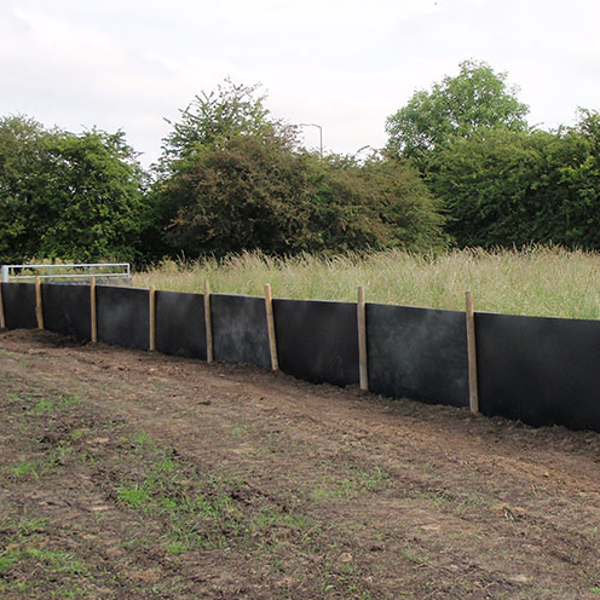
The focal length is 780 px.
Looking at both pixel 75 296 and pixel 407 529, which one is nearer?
pixel 407 529

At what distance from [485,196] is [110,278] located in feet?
33.9

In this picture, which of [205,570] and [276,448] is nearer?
[205,570]

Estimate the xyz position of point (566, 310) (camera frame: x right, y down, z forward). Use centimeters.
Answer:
(275, 11, 795)

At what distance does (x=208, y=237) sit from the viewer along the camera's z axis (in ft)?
67.5

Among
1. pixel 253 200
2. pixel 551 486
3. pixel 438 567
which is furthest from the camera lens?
pixel 253 200

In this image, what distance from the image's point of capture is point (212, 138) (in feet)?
90.0

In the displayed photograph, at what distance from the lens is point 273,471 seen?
223 inches

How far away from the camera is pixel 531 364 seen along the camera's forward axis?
697 centimetres

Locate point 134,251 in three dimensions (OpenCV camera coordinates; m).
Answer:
(-5.39, -1.60, 25.64)

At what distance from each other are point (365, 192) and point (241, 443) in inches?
578

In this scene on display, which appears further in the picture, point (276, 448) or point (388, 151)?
point (388, 151)

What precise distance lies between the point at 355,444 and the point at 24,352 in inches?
305

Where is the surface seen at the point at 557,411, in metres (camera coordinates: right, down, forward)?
(2.26, 0.98, 6.79)

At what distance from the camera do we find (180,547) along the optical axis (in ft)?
14.1

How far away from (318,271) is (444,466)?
712 cm

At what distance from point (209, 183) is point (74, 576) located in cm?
1699

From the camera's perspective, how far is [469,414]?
24.5 ft

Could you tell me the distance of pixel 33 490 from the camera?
5.35 metres

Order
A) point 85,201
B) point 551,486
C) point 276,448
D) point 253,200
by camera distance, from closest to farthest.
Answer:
point 551,486 → point 276,448 → point 253,200 → point 85,201

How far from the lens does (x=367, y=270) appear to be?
1242cm

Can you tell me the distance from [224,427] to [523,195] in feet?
49.8

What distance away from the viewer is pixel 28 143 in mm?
28951
